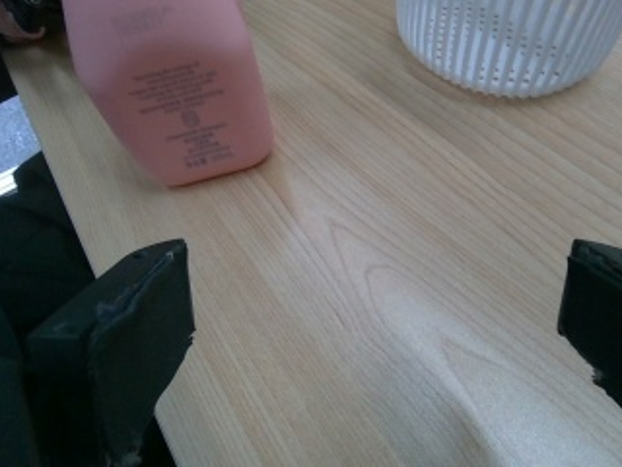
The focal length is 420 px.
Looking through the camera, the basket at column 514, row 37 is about 18.8 cm away.
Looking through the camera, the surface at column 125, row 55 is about 15.7 cm away.
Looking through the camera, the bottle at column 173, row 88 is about 17.1 cm away.
